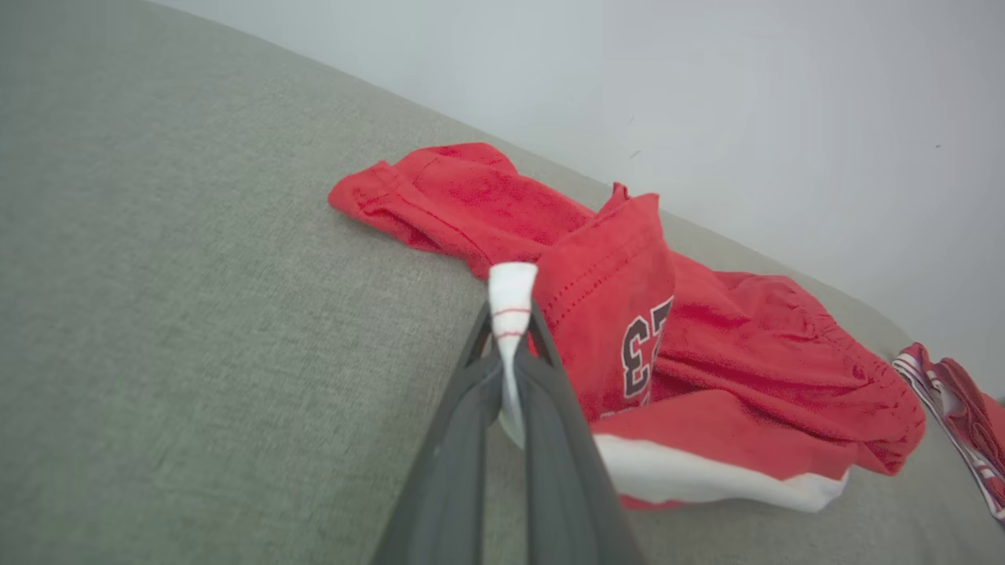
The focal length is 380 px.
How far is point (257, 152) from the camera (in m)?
0.208
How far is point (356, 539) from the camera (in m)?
0.120
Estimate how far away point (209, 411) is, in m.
0.125
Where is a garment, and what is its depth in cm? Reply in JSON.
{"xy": [738, 399], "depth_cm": 19.4}
